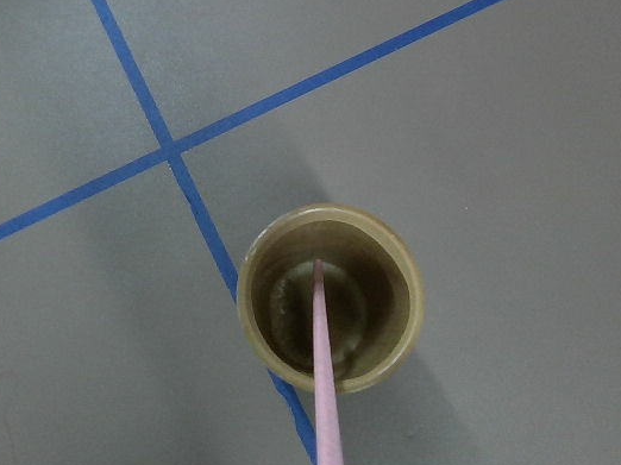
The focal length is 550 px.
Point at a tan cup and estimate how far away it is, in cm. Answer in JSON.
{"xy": [394, 284], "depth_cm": 27.0}
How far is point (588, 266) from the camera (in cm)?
36.4
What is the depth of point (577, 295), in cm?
36.0
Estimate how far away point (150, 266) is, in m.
0.368
